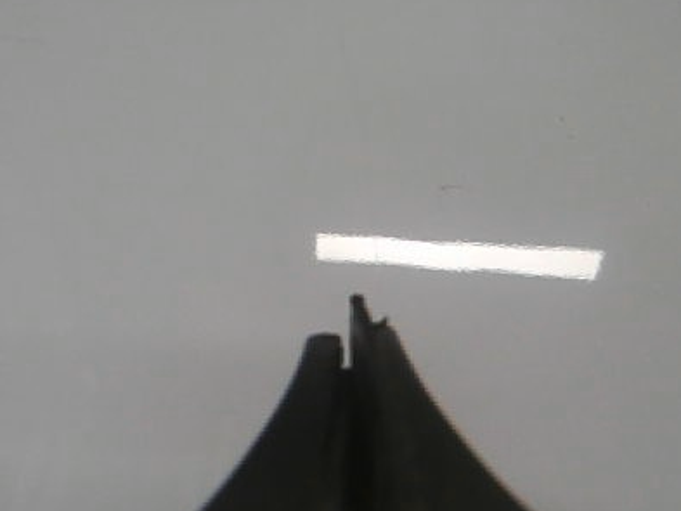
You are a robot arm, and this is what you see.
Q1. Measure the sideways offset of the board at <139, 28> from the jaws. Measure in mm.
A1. 90 mm to the left

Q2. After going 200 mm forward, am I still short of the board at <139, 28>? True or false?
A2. true

